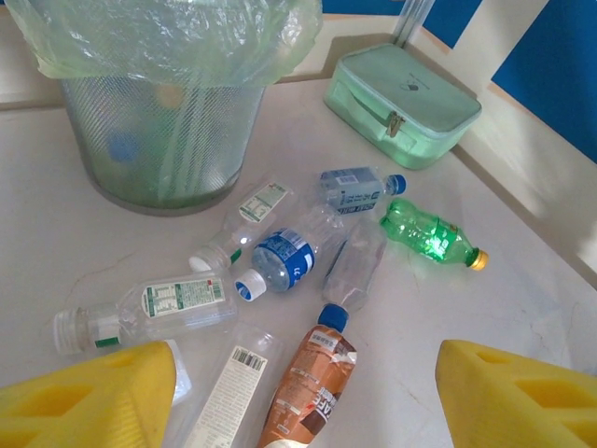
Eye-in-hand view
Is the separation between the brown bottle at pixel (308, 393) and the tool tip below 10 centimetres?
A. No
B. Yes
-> A
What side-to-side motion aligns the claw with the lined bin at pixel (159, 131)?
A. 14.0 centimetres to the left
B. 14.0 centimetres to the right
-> A
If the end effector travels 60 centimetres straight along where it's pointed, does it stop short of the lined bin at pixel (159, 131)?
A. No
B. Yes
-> A
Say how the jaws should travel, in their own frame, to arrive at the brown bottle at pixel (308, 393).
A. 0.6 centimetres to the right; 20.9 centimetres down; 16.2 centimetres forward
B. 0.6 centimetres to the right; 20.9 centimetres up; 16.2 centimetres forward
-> A
